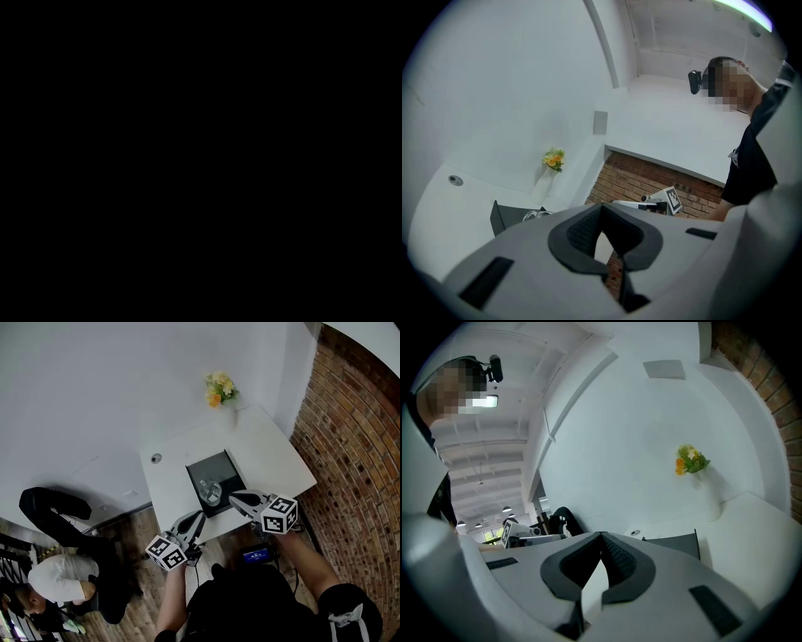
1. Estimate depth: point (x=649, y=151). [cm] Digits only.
73.2
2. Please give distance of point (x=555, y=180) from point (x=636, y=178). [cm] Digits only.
68.6
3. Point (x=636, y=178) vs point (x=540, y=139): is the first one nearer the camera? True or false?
false
